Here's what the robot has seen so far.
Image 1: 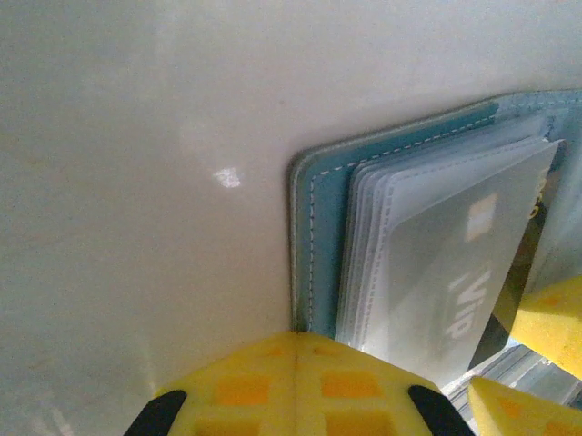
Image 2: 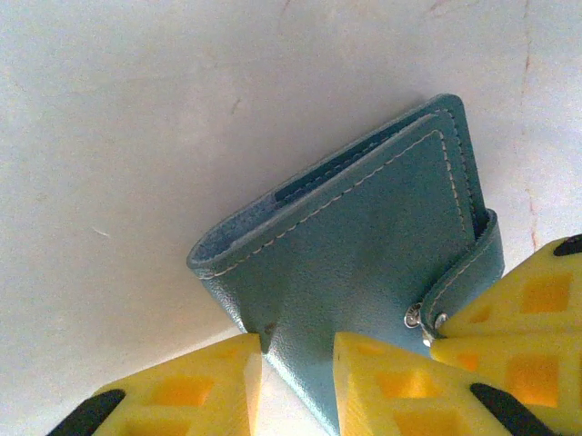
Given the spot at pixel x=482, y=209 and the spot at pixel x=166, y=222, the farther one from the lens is the spot at pixel x=482, y=209.
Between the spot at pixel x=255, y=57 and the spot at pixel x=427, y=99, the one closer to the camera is the spot at pixel x=255, y=57.
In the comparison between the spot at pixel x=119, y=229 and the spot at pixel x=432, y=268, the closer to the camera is the spot at pixel x=119, y=229.
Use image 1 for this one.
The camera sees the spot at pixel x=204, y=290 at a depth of 6.7cm.
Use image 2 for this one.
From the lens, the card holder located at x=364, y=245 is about 9.1cm away.
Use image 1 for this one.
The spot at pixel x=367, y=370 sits 7.1cm from the camera.
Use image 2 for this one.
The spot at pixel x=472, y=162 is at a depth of 10.2cm.
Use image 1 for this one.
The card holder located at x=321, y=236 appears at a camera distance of 7.3cm.
